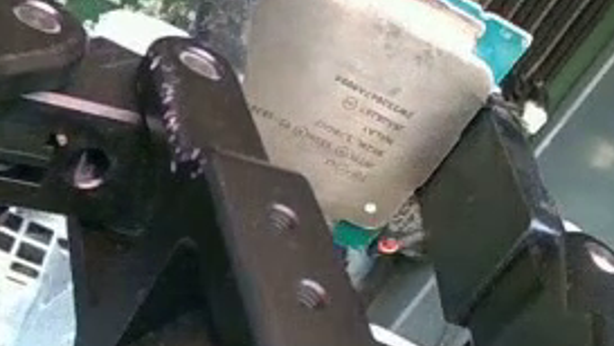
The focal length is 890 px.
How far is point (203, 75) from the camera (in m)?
0.109
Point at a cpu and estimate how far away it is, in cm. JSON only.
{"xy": [369, 97], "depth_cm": 14.5}
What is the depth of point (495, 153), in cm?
13.9
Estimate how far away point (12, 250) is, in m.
0.350
